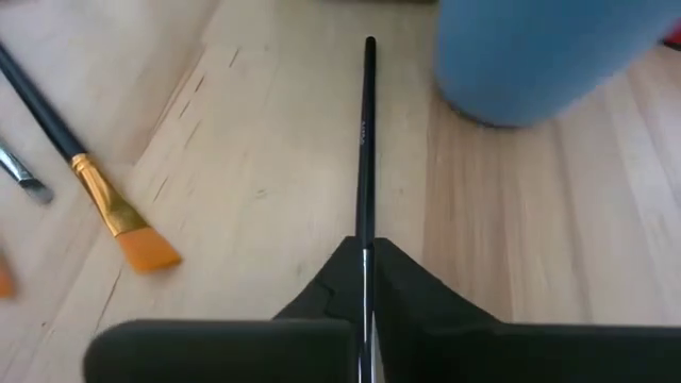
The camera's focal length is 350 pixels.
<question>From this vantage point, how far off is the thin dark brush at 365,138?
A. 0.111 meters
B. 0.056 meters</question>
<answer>A.</answer>
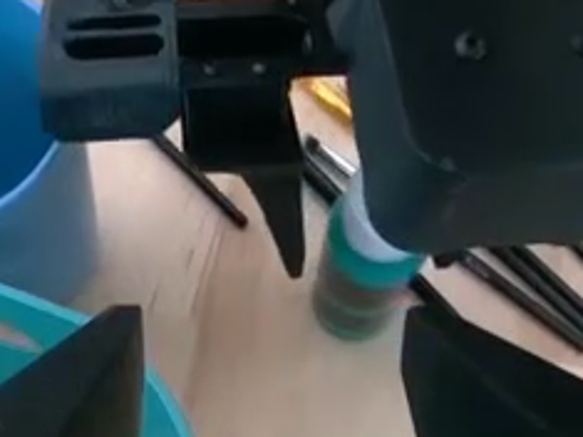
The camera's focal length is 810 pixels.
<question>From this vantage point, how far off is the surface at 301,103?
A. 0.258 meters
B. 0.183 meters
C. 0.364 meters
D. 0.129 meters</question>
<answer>C.</answer>
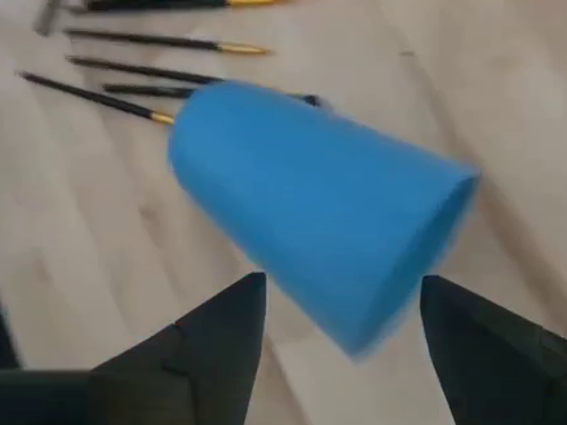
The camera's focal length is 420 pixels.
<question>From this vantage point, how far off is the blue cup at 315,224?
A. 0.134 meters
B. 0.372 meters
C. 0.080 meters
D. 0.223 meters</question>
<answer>A.</answer>
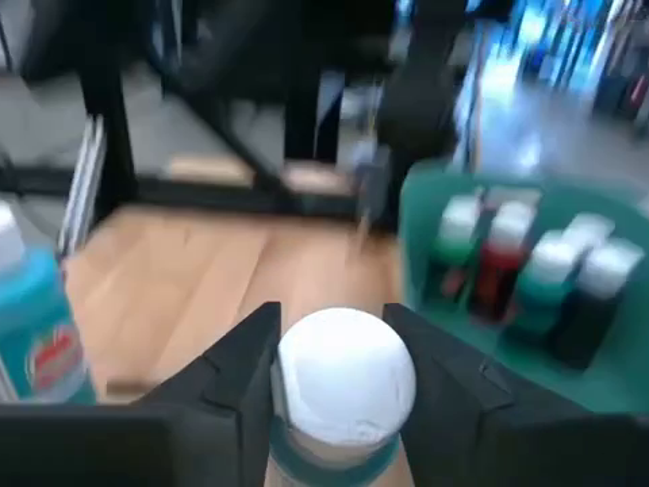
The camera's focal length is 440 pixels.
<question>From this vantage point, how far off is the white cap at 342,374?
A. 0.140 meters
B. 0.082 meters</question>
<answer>B.</answer>
